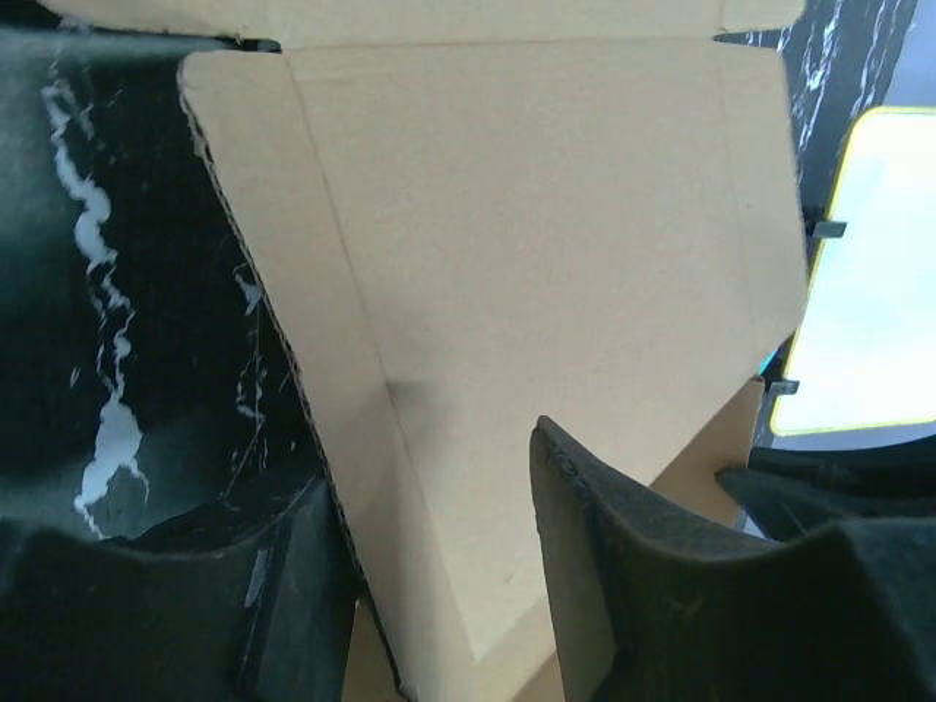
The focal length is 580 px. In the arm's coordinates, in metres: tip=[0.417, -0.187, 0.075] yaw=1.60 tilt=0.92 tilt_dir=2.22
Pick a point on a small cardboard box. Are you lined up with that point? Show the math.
Small cardboard box: at (515, 211)
Where the gripper would land if lowered vertically: (406, 406)
Error right in the image: about 0.063 m
Error up in the image: about 0.045 m
Image right, in the arm's axes = (cos(yaw), sin(yaw)) = (cos(1.60), sin(1.60)) = (-0.029, 1.000)
Image up, in the arm's axes = (-sin(yaw), cos(yaw)) = (-1.000, -0.029)
Move = error right * image right + error up * image up = 0.063 * (-0.029, 1.000) + 0.045 * (-1.000, -0.029) = (-0.047, 0.062) m
Target = tip + move = (0.417, -0.187) + (-0.047, 0.062) = (0.370, -0.125) m
Length of the move = sqrt((-0.047)^2 + 0.062^2) = 0.078 m
Lined up (within 0.02 m)? 0.078 >= 0.02, so no
